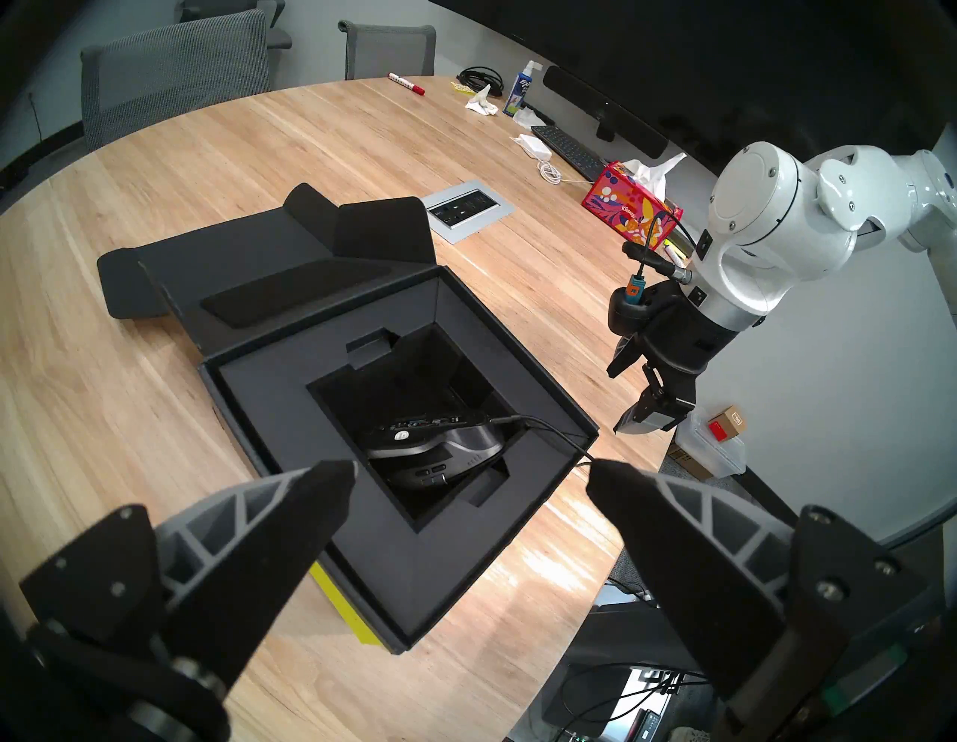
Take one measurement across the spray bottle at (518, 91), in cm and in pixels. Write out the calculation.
Physical span: about 19.0 cm
Edge pixels: (506, 114), (535, 62)
Span in pixels = sqrt((535 - 506)^2 + (114 - 62)^2) = 60 px
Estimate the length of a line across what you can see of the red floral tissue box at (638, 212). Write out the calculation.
Physical span: about 22.4 cm
Edge pixels: (596, 181), (668, 234)
Span in pixels = sqrt((668 - 596)^2 + (234 - 181)^2) = 89 px
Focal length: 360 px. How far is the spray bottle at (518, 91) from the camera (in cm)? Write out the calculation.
Distance = focal length * physical span / span in pixels = 360 * 19.0 / 60 = 114.0 cm
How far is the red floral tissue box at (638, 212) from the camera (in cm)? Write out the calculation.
Distance = focal length * physical span / span in pixels = 360 * 22.4 / 89 = 90.6 cm
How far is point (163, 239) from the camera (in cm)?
41.5
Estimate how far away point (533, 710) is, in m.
0.809
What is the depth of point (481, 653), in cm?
31.1
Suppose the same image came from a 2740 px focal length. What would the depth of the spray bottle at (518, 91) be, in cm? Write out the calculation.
Distance = focal length * physical span / span in pixels = 2740 * 19.0 / 60 = 867.7 cm
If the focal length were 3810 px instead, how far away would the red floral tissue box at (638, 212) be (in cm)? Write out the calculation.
Distance = focal length * physical span / span in pixels = 3810 * 22.4 / 89 = 958.9 cm
